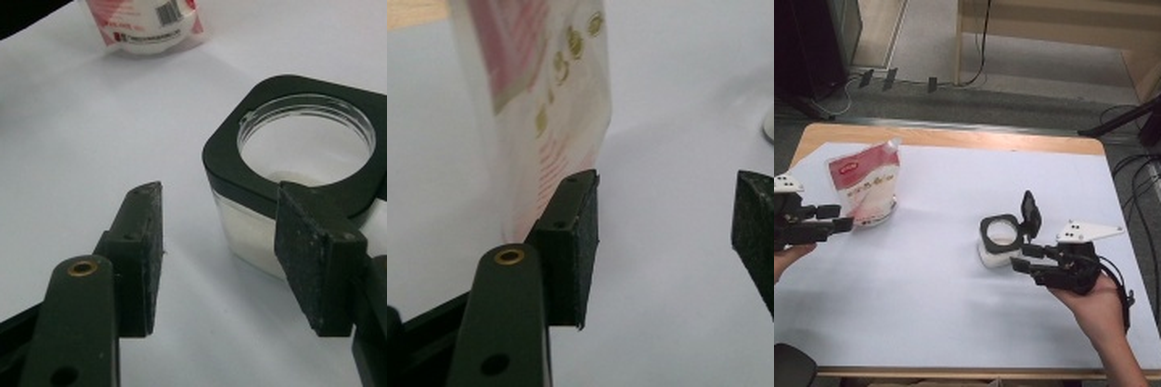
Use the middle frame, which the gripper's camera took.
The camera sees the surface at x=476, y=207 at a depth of 24.1 centimetres.
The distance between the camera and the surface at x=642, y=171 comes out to 27.5 centimetres.
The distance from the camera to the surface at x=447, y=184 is 24.8 centimetres.
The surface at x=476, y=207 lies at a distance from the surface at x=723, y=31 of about 36.6 centimetres.
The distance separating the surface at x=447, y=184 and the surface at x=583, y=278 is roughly 18.8 centimetres.
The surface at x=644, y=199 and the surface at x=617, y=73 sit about 14.3 centimetres from each other.
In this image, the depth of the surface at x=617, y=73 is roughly 33.6 centimetres.
